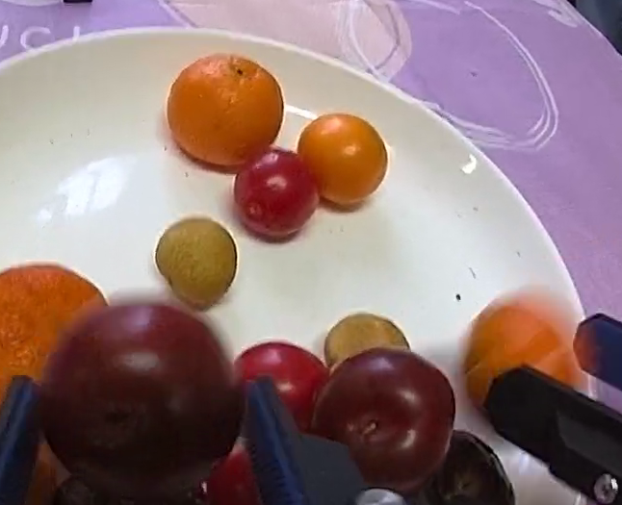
Q: For this image, determine the depth of the dark plum seen at x=141, y=384. (in cm) Reply in plain English.
A: The camera is 9.2 cm from the dark plum seen at x=141, y=384.
Q: For this image, determine the depth of the surface at x=262, y=387. (in cm) Reply in plain English.
A: The camera is 11.5 cm from the surface at x=262, y=387.
Q: For this image, determine the depth of the surface at x=111, y=206. (in cm) Reply in plain English.
A: The camera is 20.8 cm from the surface at x=111, y=206.
